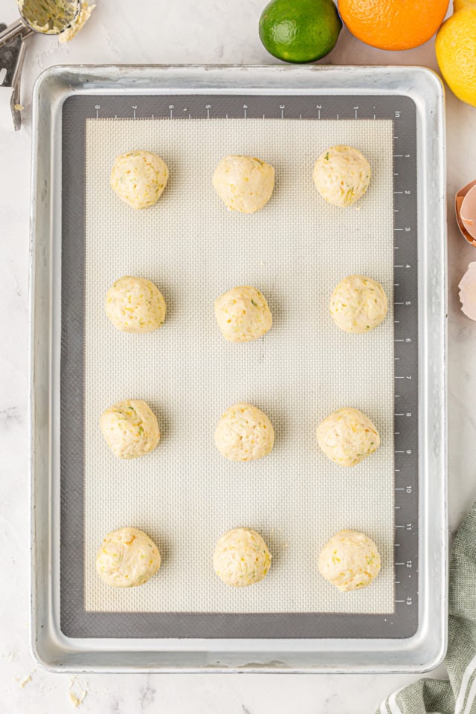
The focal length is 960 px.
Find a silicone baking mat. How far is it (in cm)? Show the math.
Location: (238, 372)
Opposite edges: (234, 120), (238, 610)
Apparent size = √((238 − 234)² + (610 − 120)²) = 490 px
Actual size ≈ 34.3 cm
Depth = focal length × actual size ÷ apparent size = 960 × 34.3 ÷ 490 = 67.2 cm
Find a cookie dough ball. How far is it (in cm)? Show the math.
Location: (127, 558)
Opposite edges: (96, 567), (157, 550)
Apparent size = √((157 − 96)² + (567 − 550)²) = 63 px
Actual size ≈ 4.3 cm
Depth = focal length × actual size ÷ apparent size = 960 × 4.3 ÷ 63 = 65.5 cm
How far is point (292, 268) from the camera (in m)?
0.670
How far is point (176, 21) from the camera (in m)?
0.680
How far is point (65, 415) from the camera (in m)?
0.668
